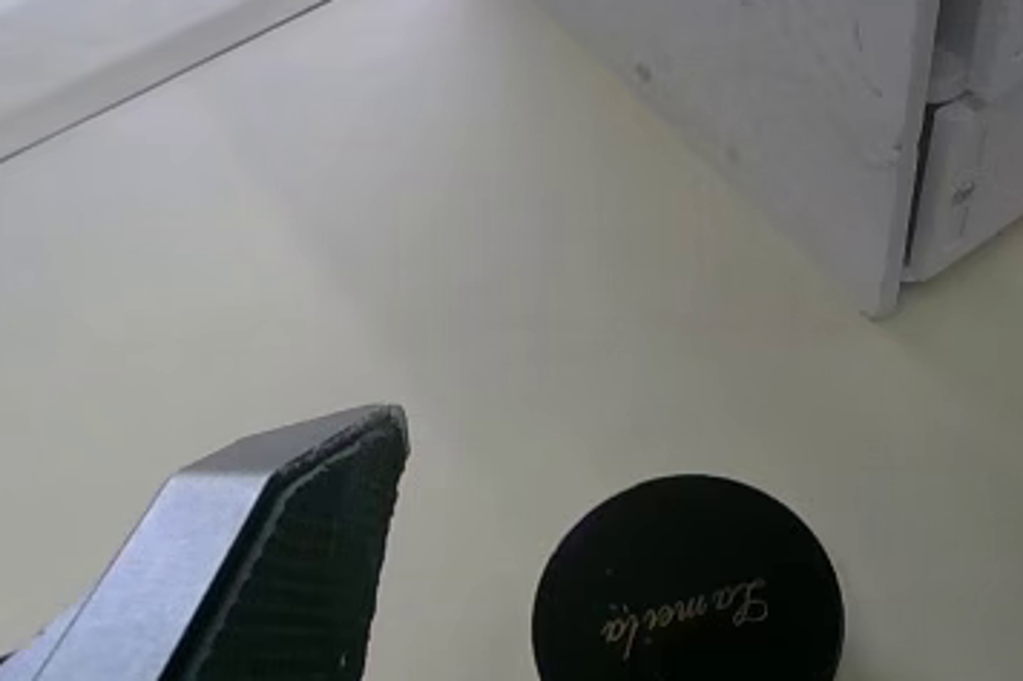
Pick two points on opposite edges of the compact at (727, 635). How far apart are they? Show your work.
Actual span ≈ 5.1 cm
Endpoints: (533, 635), (843, 635)
Apparent span = 843 - 533 = 310 px
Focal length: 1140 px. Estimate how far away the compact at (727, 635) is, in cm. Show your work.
Distance from the camera = focal length × actual span / apparent span = 1140 × 5.1 / 310 = 18.8 cm
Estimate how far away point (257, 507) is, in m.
0.072
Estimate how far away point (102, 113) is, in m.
0.308
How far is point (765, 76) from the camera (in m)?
0.223
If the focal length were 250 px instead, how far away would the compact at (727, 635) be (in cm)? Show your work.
Distance from the camera = focal length × actual span / apparent span = 250 × 5.1 / 310 = 4.1 cm
